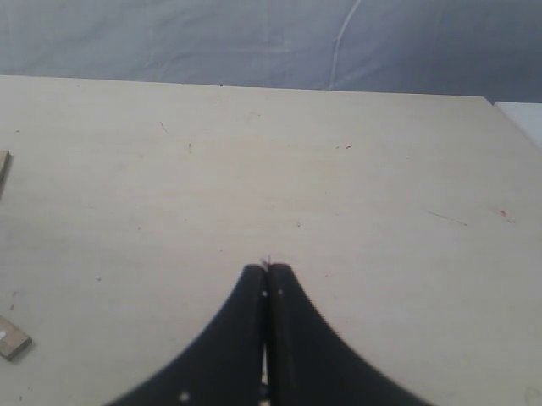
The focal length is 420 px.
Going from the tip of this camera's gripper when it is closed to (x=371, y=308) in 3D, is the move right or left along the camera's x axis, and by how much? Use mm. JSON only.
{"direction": "right", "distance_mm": 80}

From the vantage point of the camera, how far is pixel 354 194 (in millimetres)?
444

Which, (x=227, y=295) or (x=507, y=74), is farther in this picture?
(x=507, y=74)

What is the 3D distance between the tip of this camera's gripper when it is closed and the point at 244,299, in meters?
0.027

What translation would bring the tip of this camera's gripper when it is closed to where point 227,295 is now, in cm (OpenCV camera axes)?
(-3.3, 5.5, 20.9)

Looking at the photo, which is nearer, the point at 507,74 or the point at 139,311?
the point at 139,311

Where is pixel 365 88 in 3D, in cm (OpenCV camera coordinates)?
(18.0, -18.4, 79.0)

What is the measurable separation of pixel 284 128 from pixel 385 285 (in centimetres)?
26.9

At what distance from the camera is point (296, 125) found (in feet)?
1.837

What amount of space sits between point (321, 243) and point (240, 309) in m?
0.300

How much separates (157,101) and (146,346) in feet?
1.273

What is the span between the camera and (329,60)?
2.497 ft

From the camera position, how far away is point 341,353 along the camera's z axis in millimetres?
74

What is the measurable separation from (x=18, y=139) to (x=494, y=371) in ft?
1.725

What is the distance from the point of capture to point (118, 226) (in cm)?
38.7

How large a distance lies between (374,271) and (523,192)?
0.750 feet

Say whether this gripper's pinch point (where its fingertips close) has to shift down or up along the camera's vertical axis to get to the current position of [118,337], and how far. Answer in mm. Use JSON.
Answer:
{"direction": "down", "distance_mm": 75}

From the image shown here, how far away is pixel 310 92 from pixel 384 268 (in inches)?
14.25

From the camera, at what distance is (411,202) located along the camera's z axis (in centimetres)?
43.8

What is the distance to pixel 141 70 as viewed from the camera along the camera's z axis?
2.552 feet

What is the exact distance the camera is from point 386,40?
74.0 centimetres

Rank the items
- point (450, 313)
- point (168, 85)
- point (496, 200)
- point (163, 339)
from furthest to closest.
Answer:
point (168, 85) → point (496, 200) → point (450, 313) → point (163, 339)

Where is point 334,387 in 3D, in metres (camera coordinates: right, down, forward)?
(0.010, 0.030, 0.063)

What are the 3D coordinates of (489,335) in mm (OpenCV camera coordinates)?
(164, 112, 314)

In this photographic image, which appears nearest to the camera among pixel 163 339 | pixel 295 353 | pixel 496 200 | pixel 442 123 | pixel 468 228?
pixel 295 353

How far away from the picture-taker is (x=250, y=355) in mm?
73

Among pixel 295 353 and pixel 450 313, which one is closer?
pixel 295 353
